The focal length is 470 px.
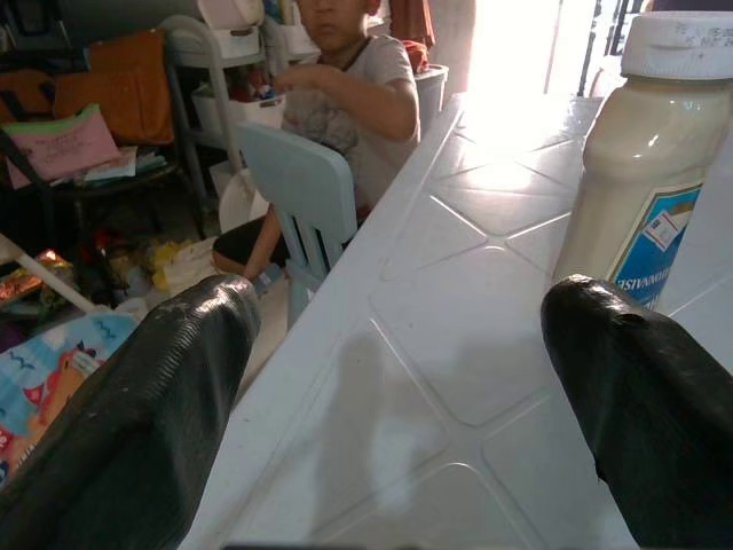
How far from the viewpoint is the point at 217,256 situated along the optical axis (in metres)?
1.140

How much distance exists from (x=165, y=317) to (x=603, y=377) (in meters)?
0.073

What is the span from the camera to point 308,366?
0.729ft

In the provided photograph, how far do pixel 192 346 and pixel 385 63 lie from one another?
3.097ft

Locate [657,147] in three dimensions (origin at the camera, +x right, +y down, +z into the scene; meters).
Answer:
(0.108, -0.048, 0.174)

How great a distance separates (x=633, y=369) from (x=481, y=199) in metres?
0.326

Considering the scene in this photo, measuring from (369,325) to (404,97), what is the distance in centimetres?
72.3

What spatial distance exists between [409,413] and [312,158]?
0.705 m

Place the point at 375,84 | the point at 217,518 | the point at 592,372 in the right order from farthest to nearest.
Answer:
the point at 375,84 > the point at 217,518 > the point at 592,372

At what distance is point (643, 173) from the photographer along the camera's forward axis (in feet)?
0.585

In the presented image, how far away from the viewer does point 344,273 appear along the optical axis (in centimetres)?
29.1

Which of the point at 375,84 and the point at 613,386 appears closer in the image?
the point at 613,386

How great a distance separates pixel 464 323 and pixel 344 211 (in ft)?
2.061

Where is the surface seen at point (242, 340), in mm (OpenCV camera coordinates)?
(-25, 13, 93)

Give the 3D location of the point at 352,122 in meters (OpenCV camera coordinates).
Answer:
(-0.036, -0.306, 0.929)

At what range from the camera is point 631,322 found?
0.075 metres

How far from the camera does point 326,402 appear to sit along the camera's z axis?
202mm

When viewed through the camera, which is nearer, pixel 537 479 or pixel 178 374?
pixel 178 374

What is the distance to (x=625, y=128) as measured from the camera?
0.177m

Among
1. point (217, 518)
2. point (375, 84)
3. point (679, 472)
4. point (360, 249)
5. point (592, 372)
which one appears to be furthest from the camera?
point (375, 84)

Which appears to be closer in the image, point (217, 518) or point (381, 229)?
point (217, 518)

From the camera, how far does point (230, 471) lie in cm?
17.6

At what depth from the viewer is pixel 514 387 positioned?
0.673 ft
